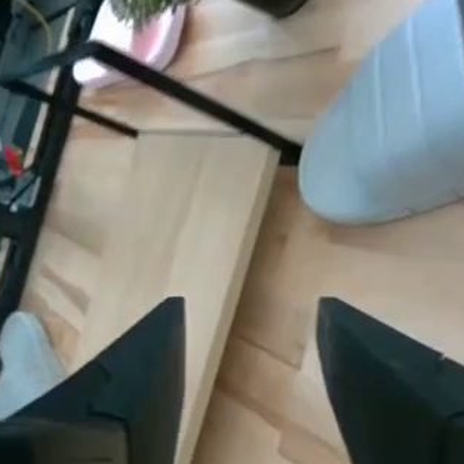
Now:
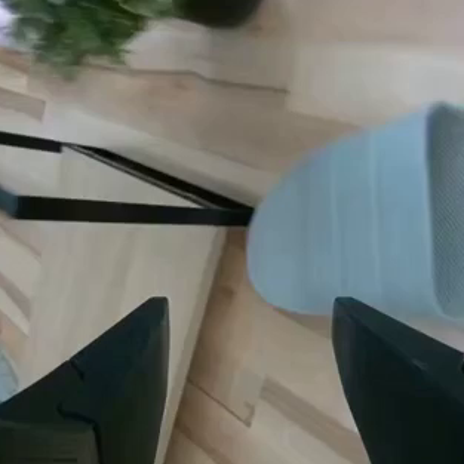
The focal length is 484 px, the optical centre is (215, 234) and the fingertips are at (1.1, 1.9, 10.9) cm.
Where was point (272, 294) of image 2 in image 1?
[323, 204]
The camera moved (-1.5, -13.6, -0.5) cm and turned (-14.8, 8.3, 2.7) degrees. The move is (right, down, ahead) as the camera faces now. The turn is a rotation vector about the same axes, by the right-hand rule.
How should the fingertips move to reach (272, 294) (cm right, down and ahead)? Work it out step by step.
Match in image 1: (323, 204)
Lens distortion: small
With the camera's turn undone = (323, 204) rotated by (14.8, -8.3, -2.7) degrees = (250, 72)
Disparity in y = 72 - 294 = -222 px
Pixels from centre = 72 - 234 = -162 px
Depth = (focal length * move down - pixels from centre * move ahead) / disparity = (484 * (-13.6) - (-162) * (-0.5)) / (-222) = (-6582.4 - 81) / (-222) = -6663.4 / (-222) = 30.0 cm
Right of the camera = (x - centre x) * depth / focal length = (272 - 215) * 30.0 / 484 = 3.5 cm
Down from the camera = (y - centre y) * depth / focal length = (294 - 234) * 30.0 / 484 = 3.7 cm
Offset = (right, down, depth) - fingertips = (3.5, 3.7, 30.0) - (1.1, 1.9, 10.9) = (2.4, 1.8, 19.1) cm
Between the fingers? no
